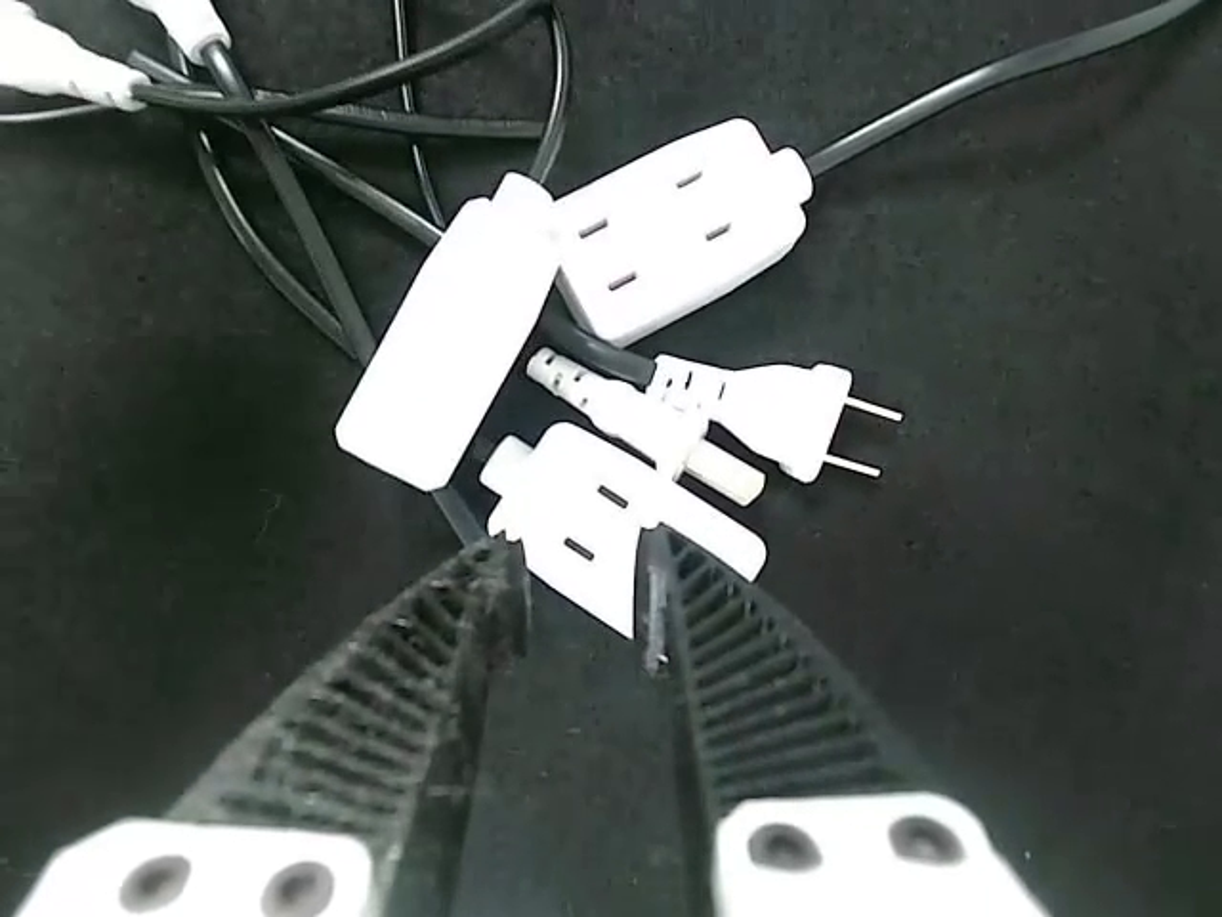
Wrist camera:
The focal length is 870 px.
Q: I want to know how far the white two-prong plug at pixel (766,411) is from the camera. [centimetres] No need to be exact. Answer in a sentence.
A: The white two-prong plug at pixel (766,411) appears at a camera distance of 17cm.
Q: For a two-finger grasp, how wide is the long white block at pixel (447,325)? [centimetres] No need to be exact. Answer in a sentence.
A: The width of the long white block at pixel (447,325) is 2cm.
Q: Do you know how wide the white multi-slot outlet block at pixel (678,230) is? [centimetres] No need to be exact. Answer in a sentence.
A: A gripper closing on the white multi-slot outlet block at pixel (678,230) needs an opening of about 3cm.
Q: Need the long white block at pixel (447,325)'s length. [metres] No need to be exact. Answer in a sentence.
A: Based on the photo, the length of the long white block at pixel (447,325) is estimated at 0.06m.
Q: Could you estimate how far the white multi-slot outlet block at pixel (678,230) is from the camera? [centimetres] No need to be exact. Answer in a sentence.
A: Looking through the camera, the white multi-slot outlet block at pixel (678,230) is about 17cm away.
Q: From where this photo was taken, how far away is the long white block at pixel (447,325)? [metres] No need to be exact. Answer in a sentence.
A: From the viewpoint of this photo, the long white block at pixel (447,325) is 0.15m away.
